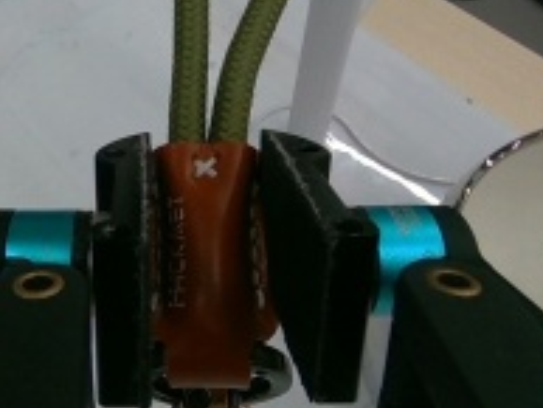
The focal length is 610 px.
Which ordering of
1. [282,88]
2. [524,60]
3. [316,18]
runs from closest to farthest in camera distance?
[316,18], [282,88], [524,60]

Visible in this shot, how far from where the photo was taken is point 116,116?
346 mm

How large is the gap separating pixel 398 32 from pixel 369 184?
150mm

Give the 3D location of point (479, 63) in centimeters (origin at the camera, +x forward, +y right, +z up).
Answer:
(41.6, 12.8, 9.0)

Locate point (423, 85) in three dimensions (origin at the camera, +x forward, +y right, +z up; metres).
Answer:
(0.378, 0.086, 0.070)

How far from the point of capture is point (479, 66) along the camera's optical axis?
41.5cm

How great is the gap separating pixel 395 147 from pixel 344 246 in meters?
0.283

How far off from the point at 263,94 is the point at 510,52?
17.1 centimetres

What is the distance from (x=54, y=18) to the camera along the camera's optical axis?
0.383 meters

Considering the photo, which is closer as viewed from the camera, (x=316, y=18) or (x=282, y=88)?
(x=316, y=18)

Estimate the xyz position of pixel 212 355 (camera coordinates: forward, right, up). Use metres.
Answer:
(0.091, -0.009, -0.022)

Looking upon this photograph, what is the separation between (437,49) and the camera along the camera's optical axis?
1.374 feet

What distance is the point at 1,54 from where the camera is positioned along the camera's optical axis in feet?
1.190

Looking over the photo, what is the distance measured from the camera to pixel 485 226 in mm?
252

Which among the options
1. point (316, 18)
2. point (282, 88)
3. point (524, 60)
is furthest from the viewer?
point (524, 60)

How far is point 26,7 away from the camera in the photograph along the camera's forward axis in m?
0.386

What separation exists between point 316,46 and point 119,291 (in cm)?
20.3

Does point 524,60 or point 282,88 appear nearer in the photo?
point 282,88

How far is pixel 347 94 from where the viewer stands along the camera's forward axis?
37.0cm

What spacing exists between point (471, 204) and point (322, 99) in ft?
0.273

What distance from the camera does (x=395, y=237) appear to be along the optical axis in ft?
0.270

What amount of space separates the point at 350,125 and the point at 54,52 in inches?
7.36
